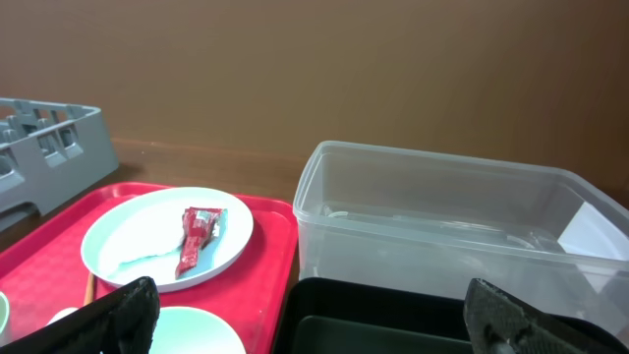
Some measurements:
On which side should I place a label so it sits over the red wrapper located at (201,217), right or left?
left
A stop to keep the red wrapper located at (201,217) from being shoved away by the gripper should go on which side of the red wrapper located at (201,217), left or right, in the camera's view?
left
